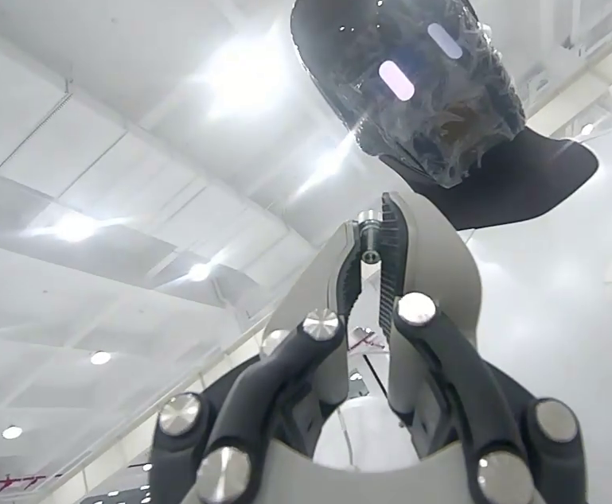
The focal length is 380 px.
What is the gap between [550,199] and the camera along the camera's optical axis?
9.58 inches

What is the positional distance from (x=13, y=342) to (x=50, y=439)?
283.7cm

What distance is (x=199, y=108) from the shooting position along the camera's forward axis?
10.767 feet

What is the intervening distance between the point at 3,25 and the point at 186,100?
1.293m

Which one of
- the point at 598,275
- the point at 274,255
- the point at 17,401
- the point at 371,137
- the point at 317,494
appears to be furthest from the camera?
the point at 17,401

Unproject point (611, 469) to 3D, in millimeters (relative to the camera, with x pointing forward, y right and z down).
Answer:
(182, 161, 116)

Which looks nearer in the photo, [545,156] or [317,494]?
[317,494]

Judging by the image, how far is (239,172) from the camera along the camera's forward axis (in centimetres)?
390.5

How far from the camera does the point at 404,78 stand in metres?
0.290

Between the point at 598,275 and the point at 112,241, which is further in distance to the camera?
the point at 112,241

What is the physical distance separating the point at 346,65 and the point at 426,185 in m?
0.127

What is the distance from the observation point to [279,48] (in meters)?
2.982

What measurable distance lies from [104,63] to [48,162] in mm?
1184

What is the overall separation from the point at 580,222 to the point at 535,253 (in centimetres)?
3.3

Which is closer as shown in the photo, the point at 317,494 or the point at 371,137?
the point at 317,494

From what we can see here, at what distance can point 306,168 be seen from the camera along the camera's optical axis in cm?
401.5

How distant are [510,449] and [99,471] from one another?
889.3 cm

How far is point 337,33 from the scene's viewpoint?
0.293m

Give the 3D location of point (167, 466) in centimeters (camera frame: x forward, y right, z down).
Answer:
(7.2, -2.4, 3.8)

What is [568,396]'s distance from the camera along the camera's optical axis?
194 mm

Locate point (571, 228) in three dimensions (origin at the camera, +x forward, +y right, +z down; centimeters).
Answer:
(21.8, 17.0, -1.4)

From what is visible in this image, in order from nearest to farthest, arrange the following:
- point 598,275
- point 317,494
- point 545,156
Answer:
point 317,494 → point 598,275 → point 545,156

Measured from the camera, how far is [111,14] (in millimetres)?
2632
